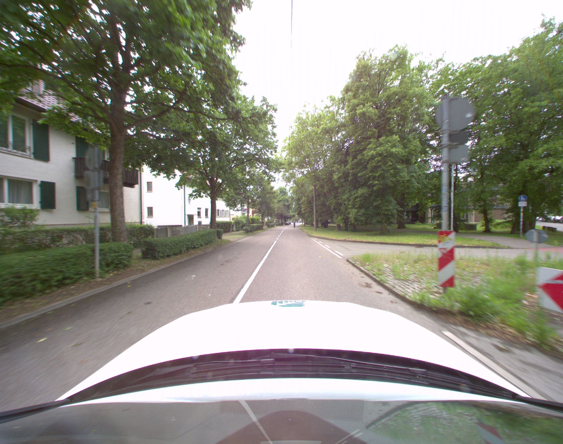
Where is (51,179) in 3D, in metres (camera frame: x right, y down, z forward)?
(-11.89, -2.08, 10.72)

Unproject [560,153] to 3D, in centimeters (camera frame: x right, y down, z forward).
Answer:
(1658, -399, 1272)

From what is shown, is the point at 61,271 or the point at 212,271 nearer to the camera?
the point at 61,271

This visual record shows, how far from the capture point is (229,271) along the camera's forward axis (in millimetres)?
6605

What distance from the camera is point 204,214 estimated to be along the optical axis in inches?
1147

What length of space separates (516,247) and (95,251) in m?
17.8

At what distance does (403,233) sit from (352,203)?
540 centimetres

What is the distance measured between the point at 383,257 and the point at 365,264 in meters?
1.61

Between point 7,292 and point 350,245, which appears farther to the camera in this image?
point 350,245

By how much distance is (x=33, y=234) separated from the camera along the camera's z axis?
7.66 metres

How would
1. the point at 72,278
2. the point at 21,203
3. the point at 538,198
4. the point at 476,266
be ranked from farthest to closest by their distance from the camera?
the point at 538,198 > the point at 21,203 > the point at 476,266 > the point at 72,278

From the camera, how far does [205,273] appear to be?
6.39 m

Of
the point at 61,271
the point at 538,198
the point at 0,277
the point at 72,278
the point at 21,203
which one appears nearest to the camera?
the point at 0,277

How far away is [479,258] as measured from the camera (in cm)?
678

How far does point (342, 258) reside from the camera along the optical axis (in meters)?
8.49

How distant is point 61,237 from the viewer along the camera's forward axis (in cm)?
863

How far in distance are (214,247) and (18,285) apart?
8.82 meters

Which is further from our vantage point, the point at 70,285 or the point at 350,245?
the point at 350,245

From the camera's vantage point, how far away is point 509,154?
50.9 feet

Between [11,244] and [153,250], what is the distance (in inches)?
179

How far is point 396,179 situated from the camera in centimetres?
1619

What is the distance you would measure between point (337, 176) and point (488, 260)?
14474 millimetres

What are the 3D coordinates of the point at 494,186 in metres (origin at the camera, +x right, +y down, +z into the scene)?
(15.91, -2.56, 16.05)
